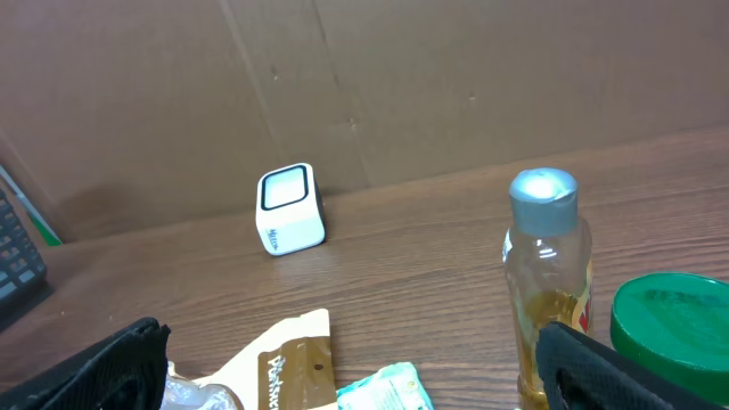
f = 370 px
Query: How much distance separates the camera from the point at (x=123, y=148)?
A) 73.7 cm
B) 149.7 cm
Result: A)
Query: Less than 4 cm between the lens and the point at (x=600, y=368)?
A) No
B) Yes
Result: A)
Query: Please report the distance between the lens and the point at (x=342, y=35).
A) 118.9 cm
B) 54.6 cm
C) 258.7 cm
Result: B)
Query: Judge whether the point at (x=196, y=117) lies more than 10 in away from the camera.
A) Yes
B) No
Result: A)
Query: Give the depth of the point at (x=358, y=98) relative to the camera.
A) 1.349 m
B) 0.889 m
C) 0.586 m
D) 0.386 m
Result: C)
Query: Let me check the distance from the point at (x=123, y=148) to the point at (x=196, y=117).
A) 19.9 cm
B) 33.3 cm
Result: A)
